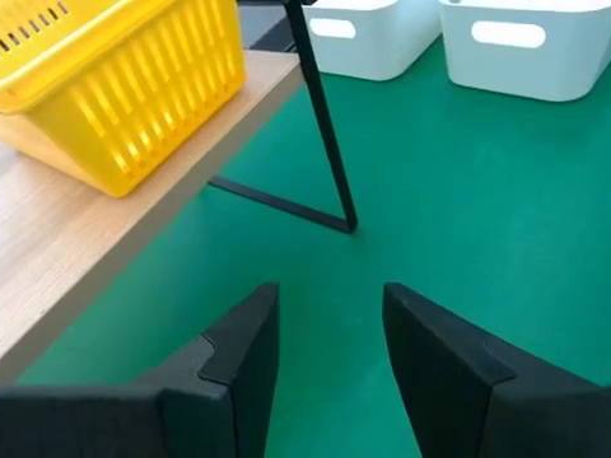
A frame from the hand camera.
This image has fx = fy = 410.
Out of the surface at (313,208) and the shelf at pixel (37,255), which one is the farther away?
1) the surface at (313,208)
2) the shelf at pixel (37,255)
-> 1)
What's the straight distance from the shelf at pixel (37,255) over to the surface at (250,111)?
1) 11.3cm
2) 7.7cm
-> 1)
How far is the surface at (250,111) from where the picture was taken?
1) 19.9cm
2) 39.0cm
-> 1)
